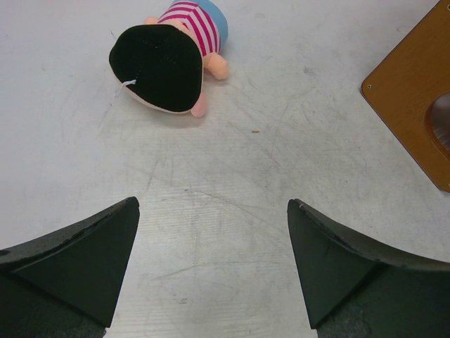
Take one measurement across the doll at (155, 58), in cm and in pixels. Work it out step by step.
Physical size ≈ 13.9 cm
Edges: (110, 58), (222, 58)
Apparent size = 222 - 110 = 112 px
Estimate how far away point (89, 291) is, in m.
0.10
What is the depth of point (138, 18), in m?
0.41
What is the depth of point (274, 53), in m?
0.41
